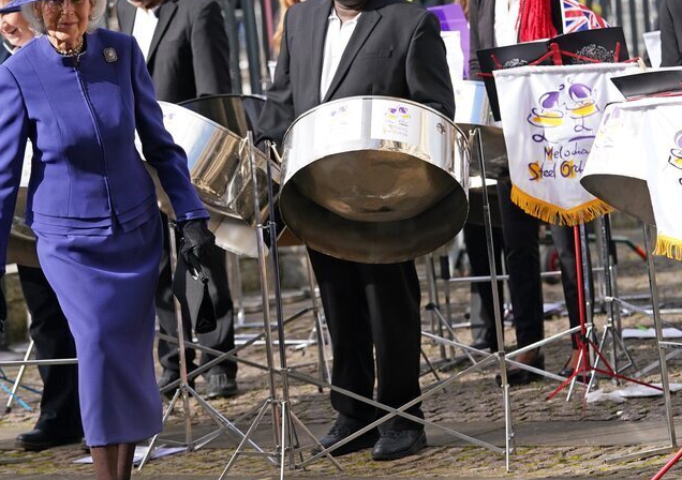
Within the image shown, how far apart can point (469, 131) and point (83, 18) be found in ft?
8.55

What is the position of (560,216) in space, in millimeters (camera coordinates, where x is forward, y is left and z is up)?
(10667, -675, 71)

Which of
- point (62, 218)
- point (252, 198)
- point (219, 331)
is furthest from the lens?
point (219, 331)

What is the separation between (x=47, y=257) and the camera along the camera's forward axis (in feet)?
28.4

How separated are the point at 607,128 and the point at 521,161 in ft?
4.51

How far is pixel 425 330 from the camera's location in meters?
14.4

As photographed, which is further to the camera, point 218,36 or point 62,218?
point 218,36

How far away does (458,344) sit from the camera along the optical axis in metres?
10.5

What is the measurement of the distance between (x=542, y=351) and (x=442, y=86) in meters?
2.88

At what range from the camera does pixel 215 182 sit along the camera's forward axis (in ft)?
32.3

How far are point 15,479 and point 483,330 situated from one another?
11.3ft

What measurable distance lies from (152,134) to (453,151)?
2.88 feet

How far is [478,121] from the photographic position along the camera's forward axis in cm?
1137

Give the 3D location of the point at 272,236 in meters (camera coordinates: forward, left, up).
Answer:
(9.84, 0.19, 0.01)

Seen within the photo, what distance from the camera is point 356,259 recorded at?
393 inches

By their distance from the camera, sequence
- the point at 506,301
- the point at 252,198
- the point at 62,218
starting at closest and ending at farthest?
the point at 62,218 < the point at 252,198 < the point at 506,301

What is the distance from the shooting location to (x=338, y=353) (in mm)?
10409

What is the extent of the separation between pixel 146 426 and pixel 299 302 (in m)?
8.55

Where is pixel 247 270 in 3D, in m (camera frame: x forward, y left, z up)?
(17.73, 0.48, -0.16)

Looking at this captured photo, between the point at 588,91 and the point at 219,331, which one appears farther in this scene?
the point at 219,331

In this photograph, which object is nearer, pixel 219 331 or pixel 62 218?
pixel 62 218

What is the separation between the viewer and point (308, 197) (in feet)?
31.8

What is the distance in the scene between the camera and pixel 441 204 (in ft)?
32.1
